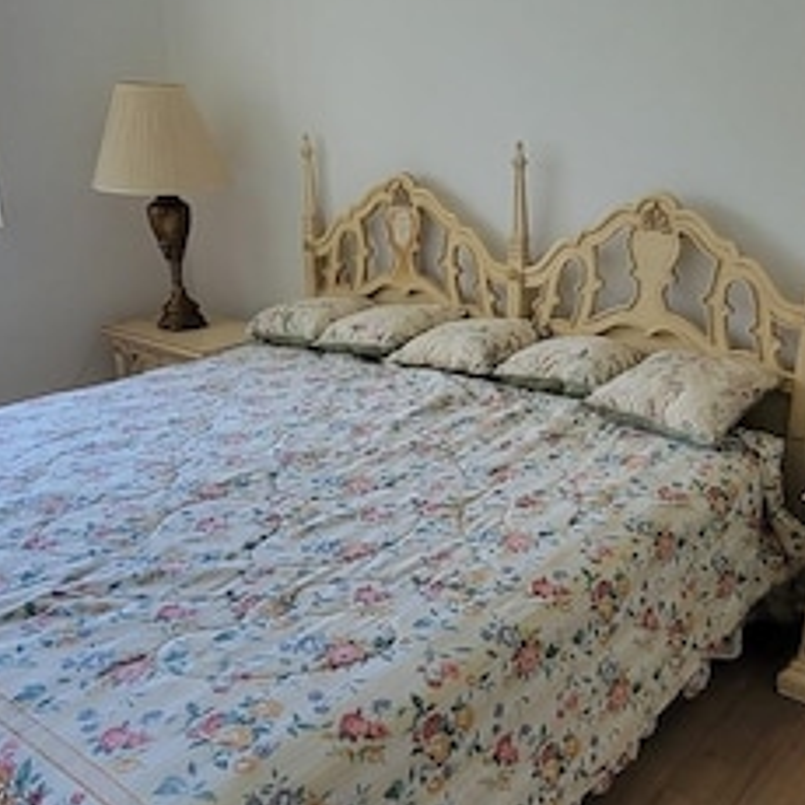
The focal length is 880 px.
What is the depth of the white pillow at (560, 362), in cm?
235.7
